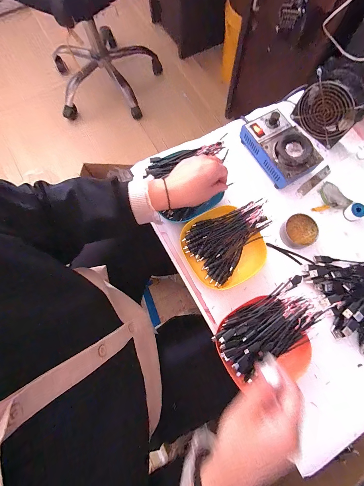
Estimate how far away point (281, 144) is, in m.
0.433
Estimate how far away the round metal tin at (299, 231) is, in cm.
43.6
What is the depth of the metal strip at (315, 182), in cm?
48.1
